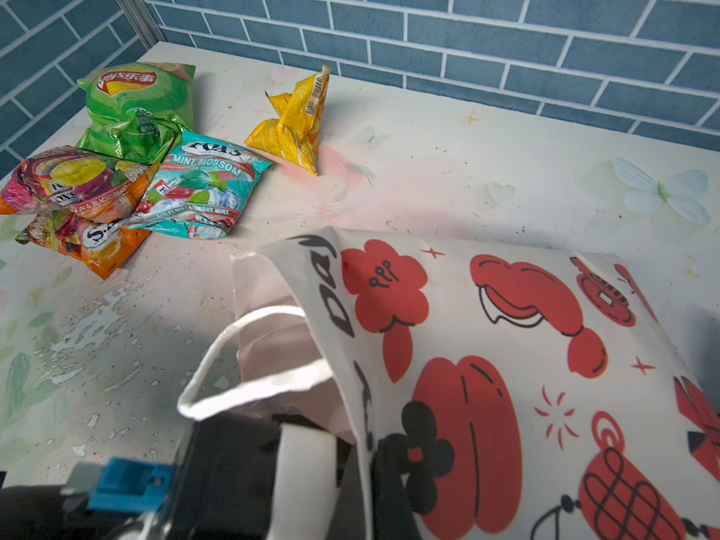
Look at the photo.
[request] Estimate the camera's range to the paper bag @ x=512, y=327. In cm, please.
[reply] 15.4 cm
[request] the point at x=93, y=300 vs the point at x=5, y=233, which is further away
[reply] the point at x=5, y=233
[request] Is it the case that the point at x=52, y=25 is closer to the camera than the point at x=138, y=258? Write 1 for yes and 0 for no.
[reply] 0
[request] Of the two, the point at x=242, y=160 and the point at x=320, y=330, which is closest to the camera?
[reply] the point at x=320, y=330
